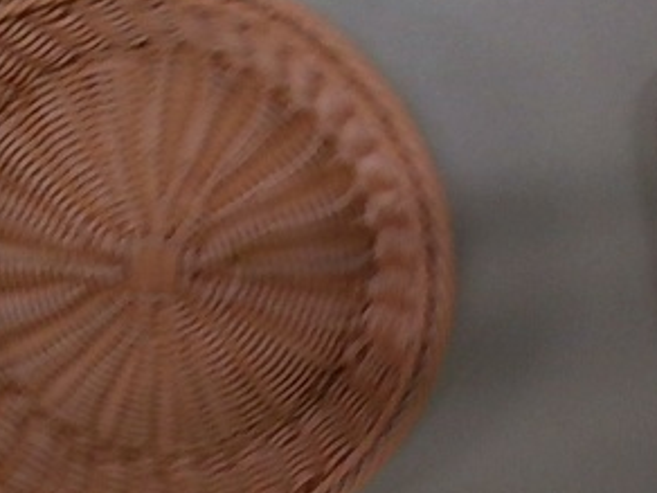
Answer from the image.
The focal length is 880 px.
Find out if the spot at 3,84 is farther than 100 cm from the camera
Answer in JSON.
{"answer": false}

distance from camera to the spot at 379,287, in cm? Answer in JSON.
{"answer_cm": 44.2}

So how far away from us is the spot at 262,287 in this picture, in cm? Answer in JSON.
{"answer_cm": 45.4}

